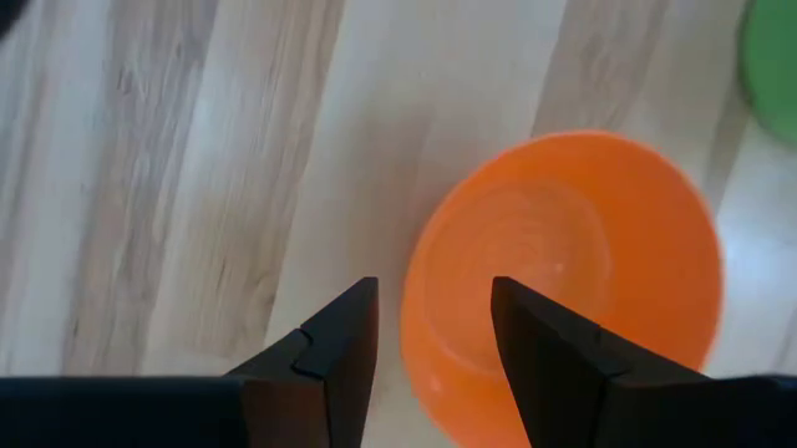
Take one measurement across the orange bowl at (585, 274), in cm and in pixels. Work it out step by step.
Actual size ≈ 12.0 cm
Edge pixels: (403, 350), (709, 213)
Size in the image = √((709 − 403)² + (350 − 213)²) = 335 px
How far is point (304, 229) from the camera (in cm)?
15.9
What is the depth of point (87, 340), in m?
0.151
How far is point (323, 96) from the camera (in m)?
0.153
